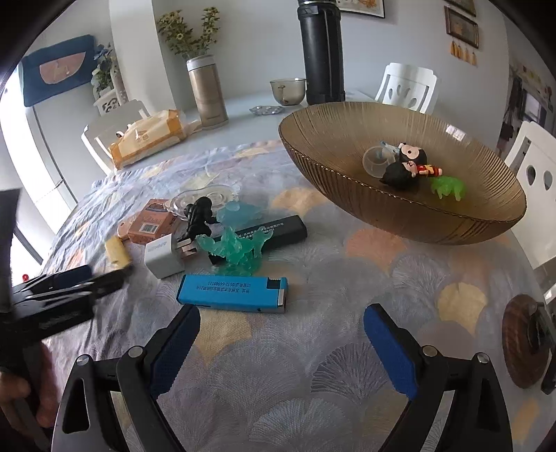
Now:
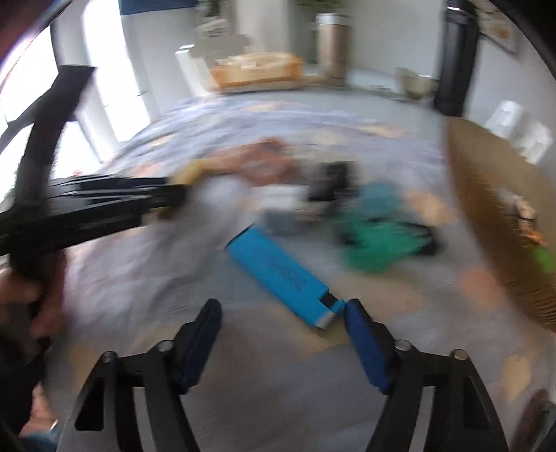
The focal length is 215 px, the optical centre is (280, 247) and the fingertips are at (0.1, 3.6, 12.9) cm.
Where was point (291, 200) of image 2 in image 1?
[166, 247]
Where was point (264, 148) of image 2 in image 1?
[149, 211]
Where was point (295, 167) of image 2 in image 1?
[174, 217]
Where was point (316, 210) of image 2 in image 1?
[187, 247]
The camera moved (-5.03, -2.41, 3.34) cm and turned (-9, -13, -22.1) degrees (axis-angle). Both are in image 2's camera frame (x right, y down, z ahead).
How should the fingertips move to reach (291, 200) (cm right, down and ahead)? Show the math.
Match in image 1: (166, 247)
Lens distortion: too large to triangulate
Estimated depth ≈ 13.5 cm
Right of the camera = (x - centre x) × depth / focal length = (291 - 280) × 13.5 / 215 = 0.7 cm
Down from the camera = (y - centre y) × depth / focal length = (200 - 247) × 13.5 / 215 = -3.0 cm
From the fingertips = (right, down, depth) - fingertips = (0.7, -3.0, 13.5) - (0.1, 3.6, 12.9) = (0.6, -6.6, 0.6) cm
Between the fingers? no
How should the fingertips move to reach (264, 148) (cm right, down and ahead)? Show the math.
Match in image 1: (149, 211)
Lens distortion: too large to triangulate
Estimated depth ≈ 18.0 cm
Right of the camera ≈ -1.4 cm
Down from the camera ≈ -8.9 cm
From the fingertips = (right, down, depth) - fingertips = (-1.4, -8.9, 18.0) - (0.1, 3.6, 12.9) = (-1.5, -12.5, 5.1) cm
Between the fingers? no
